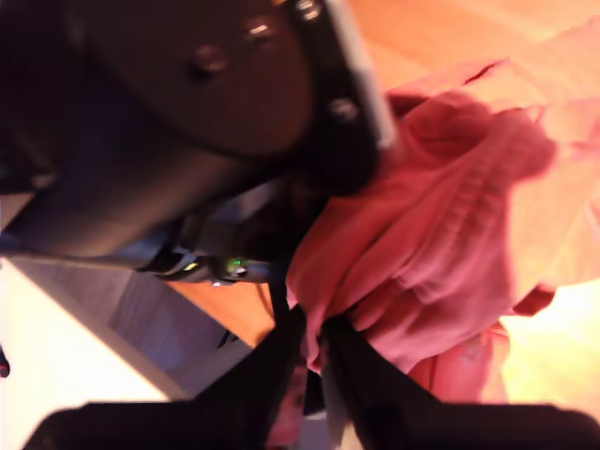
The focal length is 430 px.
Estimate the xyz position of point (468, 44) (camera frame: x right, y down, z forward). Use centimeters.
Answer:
(9.7, -10.8, 25.7)

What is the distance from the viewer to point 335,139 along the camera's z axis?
0.382 ft

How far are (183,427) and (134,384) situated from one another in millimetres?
341

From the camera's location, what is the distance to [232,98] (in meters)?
0.089

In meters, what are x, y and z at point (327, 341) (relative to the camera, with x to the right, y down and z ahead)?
(0.005, 0.029, 0.105)

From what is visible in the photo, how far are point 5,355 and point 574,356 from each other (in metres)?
0.461

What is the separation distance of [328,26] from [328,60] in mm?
11

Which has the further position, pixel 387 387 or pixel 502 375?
pixel 502 375

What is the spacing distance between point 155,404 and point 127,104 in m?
0.048

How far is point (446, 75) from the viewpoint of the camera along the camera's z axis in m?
0.261

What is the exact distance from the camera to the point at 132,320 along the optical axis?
14.22 inches

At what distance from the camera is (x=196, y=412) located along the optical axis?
5.6 cm

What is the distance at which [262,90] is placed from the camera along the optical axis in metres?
0.097

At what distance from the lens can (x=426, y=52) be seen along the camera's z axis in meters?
0.265

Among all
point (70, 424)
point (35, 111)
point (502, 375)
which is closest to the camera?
point (70, 424)

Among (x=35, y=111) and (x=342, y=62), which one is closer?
(x=35, y=111)

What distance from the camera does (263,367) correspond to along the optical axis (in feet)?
0.298

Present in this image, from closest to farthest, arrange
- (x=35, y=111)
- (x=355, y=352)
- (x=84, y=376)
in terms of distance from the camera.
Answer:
(x=35, y=111) < (x=355, y=352) < (x=84, y=376)

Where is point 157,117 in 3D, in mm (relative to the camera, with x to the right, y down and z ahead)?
(-26, -19, 74)

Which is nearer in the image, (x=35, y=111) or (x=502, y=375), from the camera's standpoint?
(x=35, y=111)

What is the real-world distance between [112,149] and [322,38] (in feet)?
0.233

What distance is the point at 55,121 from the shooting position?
2.97 inches

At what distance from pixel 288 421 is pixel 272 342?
0.69 inches
